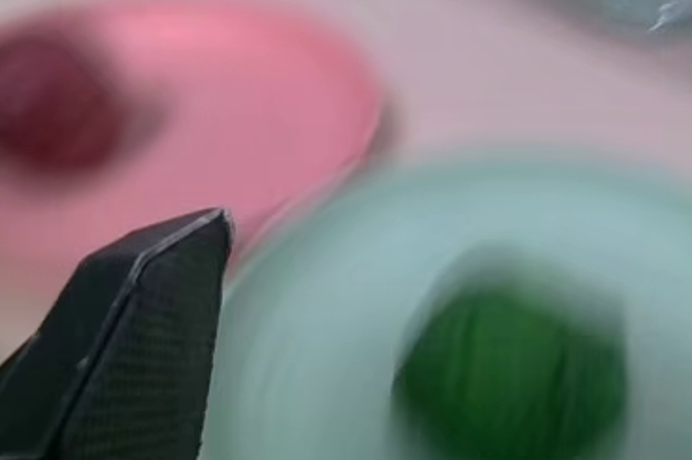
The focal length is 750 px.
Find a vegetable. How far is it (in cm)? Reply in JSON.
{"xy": [511, 379], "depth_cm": 18.2}
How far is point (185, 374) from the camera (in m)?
0.084
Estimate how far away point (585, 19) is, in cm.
42.7
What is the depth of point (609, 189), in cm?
27.3
